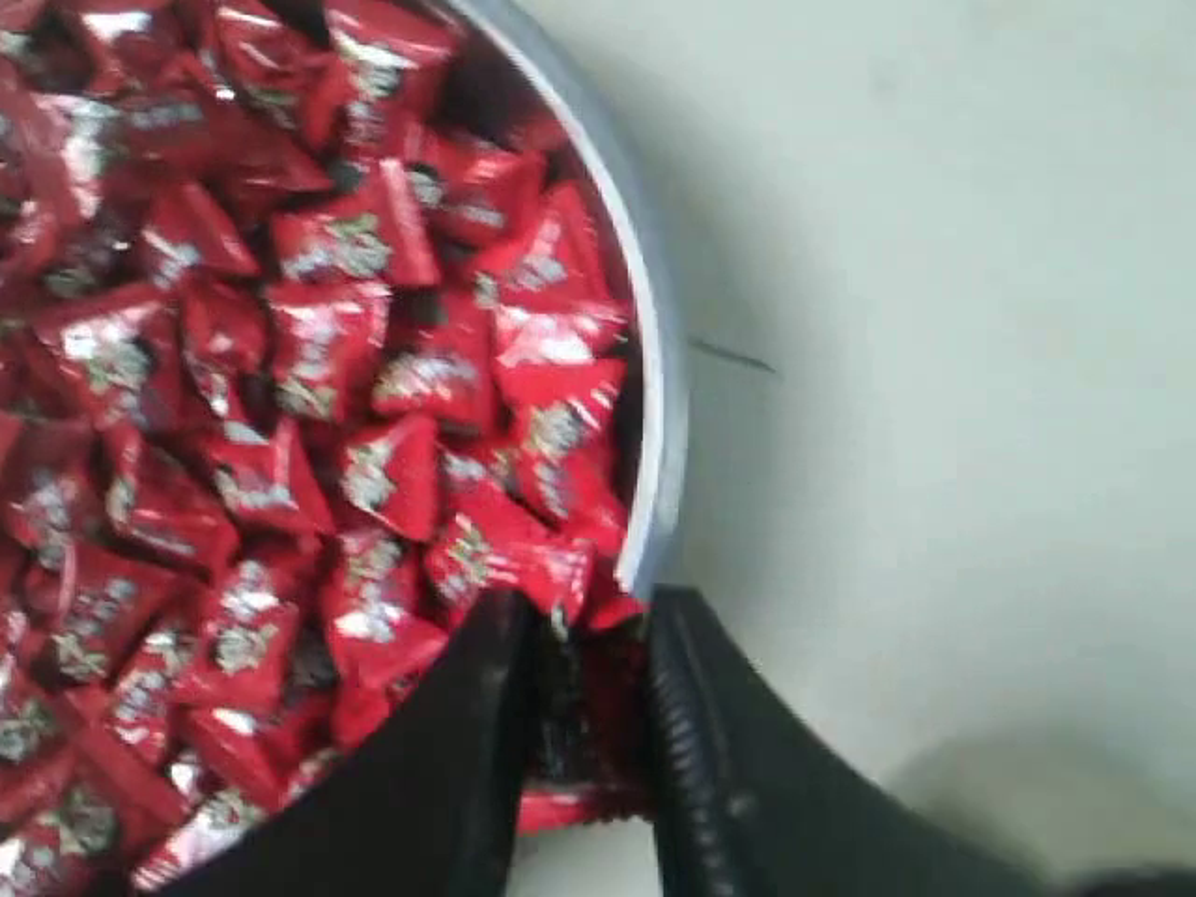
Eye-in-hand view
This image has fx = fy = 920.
lens-to-red candy at <329, 326> distance: 21 centimetres
